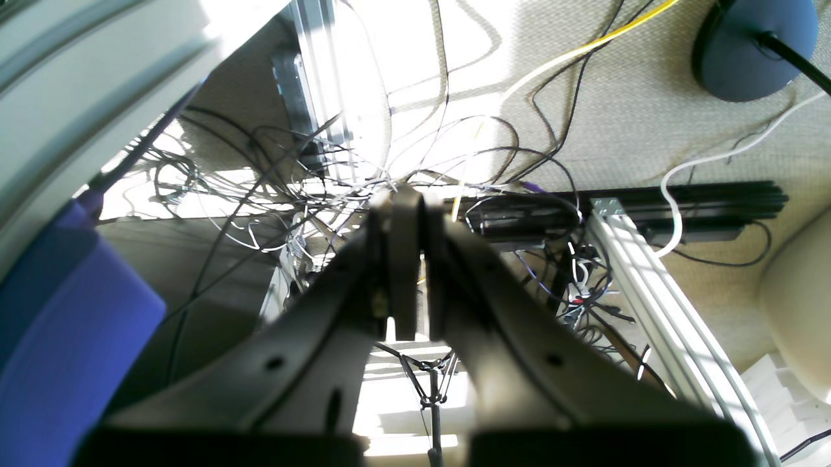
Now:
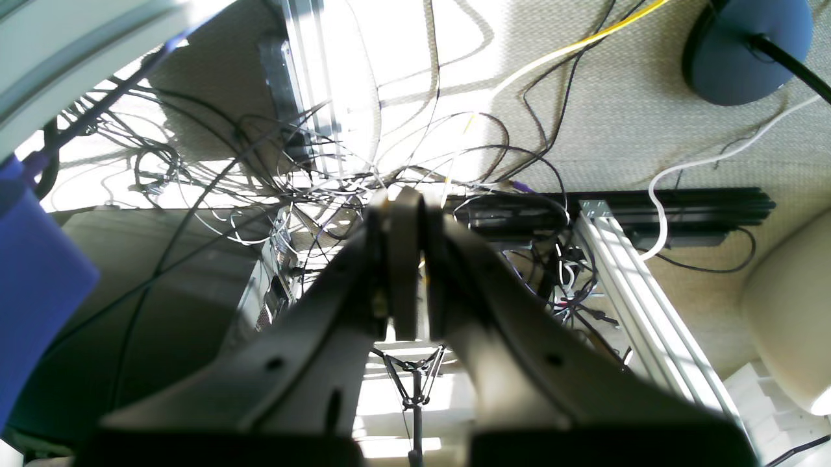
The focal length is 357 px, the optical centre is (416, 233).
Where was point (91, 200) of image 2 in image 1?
[113, 211]
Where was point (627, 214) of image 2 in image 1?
[640, 211]
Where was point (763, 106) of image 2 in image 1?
[772, 101]
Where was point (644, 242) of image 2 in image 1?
[659, 239]
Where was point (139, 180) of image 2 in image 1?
[158, 191]
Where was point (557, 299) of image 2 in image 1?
[571, 297]
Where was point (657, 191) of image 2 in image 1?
[669, 187]
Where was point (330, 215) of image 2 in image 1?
[344, 220]
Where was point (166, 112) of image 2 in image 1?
[183, 125]
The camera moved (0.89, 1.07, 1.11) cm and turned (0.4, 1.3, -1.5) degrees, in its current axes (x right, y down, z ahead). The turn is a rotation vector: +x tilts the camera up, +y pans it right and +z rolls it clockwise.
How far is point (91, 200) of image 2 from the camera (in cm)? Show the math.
Same point in image 1: (113, 211)
Lens distortion: small
Without the rotation = (113, 211) rotated by (-0.4, -1.3, 1.5) degrees = (100, 205)
Shift in x = 100 - 91 = 9 px, too small to triangulate
Depth by eye: about 75.2 cm
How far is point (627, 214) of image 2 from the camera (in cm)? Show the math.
Same point in image 1: (640, 211)
Lens distortion: small
Without the rotation = (640, 211) rotated by (-0.4, -1.3, 1.5) degrees = (629, 219)
Shift in y = 219 - 214 = 5 px, too small to triangulate
Depth by eye: about 73.1 cm
